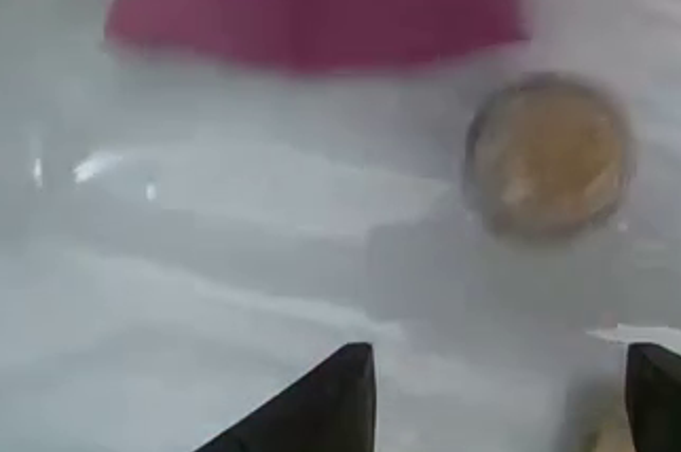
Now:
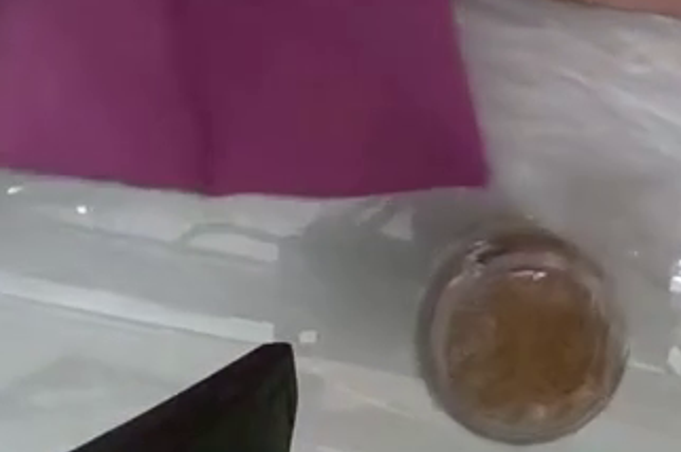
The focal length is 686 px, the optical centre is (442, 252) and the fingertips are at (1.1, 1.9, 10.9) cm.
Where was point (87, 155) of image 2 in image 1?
[203, 38]
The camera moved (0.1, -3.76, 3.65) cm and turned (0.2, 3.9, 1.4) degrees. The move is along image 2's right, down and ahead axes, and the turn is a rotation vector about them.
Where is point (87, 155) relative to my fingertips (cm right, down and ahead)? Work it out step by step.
Match in image 1: (203, 38)
Lens distortion: small
Without the rotation = (203, 38) rotated by (-0.2, -3.9, -1.4) degrees = (144, 42)
Disparity in y = 42 − 155 = -113 px
Pixels from centre = 42 − 252 = -210 px
Depth = (focal length × move down − pixels from centre × move ahead) ÷ disparity = (686 × (-3.76) − (-210) × 3.65) ÷ (-113) = (-2579.36 − (-766.5)) ÷ (-113) = -1812.86 ÷ (-113) = 16.0 cm
Right of the camera = (x − centre x) × depth ÷ focal length = (87 − 442) × 16.0 ÷ 686 = -8.3 cm
Down from the camera = (y − centre y) × depth ÷ focal length = (155 − 252) × 16.0 ÷ 686 = -2.3 cm
From the fingertips = (right, down, depth) − fingertips = (-8.3, -2.3, 16.0) − (1.1, 1.9, 10.9) = (-9.4, -4.2, 5.1) cm
Is that point where the fingertips would close? no
